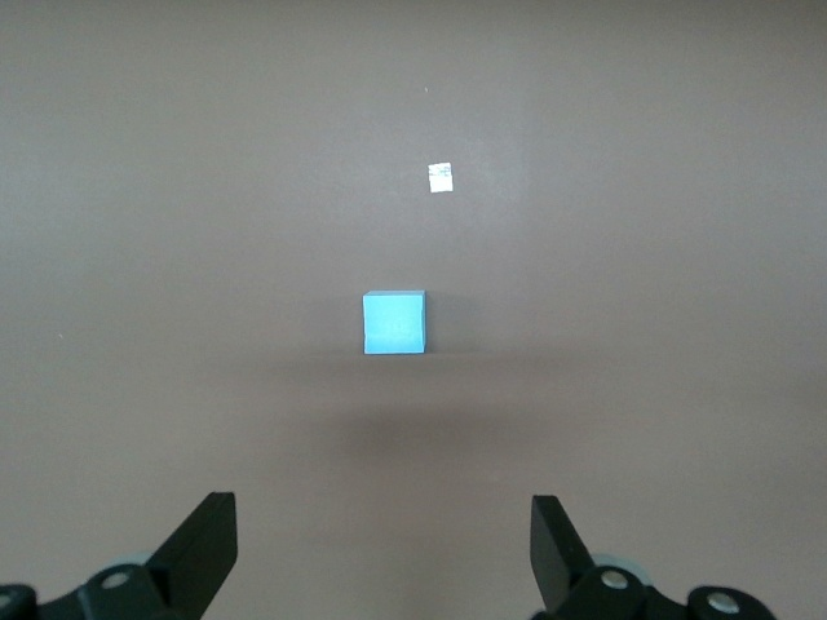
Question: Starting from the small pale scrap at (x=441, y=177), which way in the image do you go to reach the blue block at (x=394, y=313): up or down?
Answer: down

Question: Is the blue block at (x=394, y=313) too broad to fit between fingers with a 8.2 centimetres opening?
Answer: no

